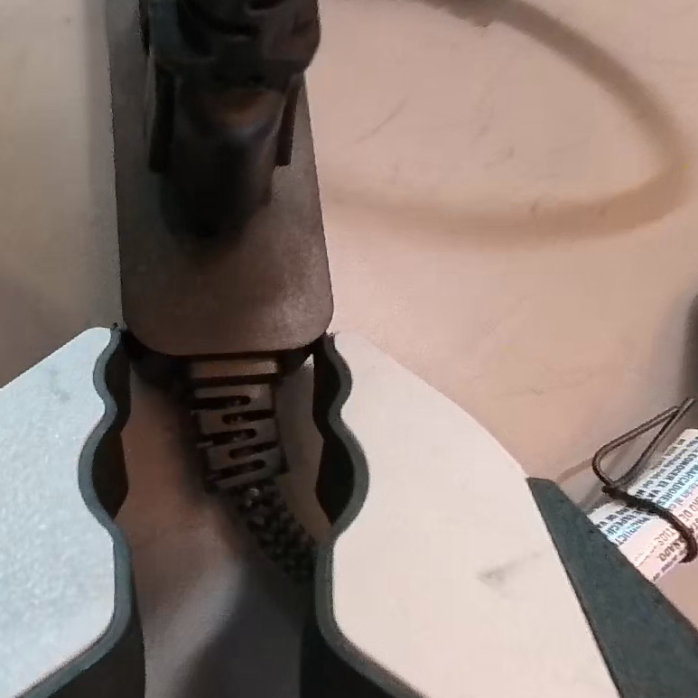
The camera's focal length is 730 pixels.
Q1. I'd like to know the distance between the surface at [210, 80] and the surface at [565, 345]. Report lengths in cm.
A1. ~10.5 centimetres

Q2. I'd like to know the distance between the surface at [312, 198] and the surface at [407, 10]. Report lengths in cm.
A2. ~7.7 centimetres

Q3. I'd like to know the distance between the surface at [291, 229] and the surface at [193, 694]. Report lengths in cm.
A3. ~8.8 centimetres

Q4. Depth estimate for the surface at [312, 198], please. Report lengths in cm.
A4. Somewhere near 13.8 centimetres.

Q5. Does the gap between the lens and the surface at [616, 455] exceed 9 centimetres?
A5. yes

Q6. How far is the surface at [407, 10] from where the picture was taken? Report lengths in cm.
A6. Approximately 18.8 centimetres.

Q7. Give the depth of the surface at [565, 345] relative to the camera. Report lengths in cm.
A7. Roughly 17.0 centimetres from the viewpoint.

